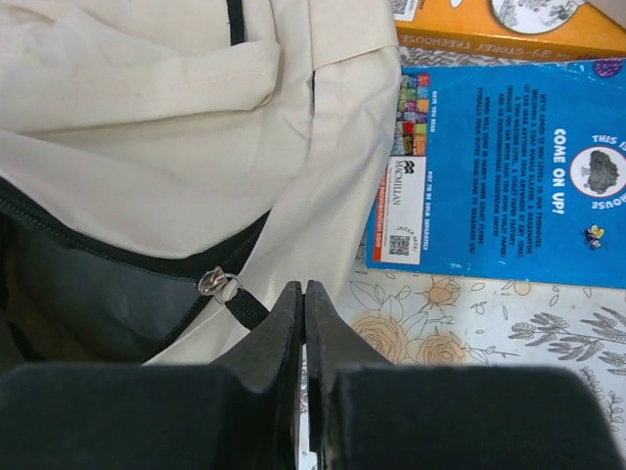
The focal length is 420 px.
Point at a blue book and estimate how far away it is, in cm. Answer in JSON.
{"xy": [546, 183], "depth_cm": 24.2}
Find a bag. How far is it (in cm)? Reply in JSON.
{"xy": [140, 142], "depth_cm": 29.5}
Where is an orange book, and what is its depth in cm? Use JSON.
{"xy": [532, 29], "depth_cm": 25.7}
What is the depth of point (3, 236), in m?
0.28
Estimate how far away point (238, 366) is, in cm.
7.6
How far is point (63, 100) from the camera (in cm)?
29.0
